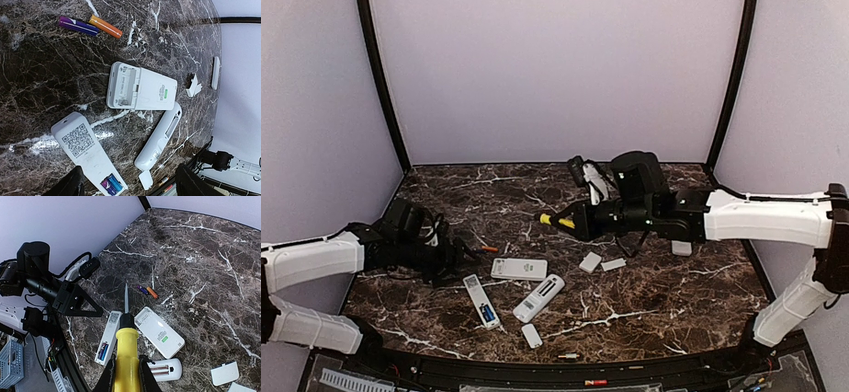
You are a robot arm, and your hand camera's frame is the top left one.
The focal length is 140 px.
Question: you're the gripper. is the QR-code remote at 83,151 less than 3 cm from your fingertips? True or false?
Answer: false

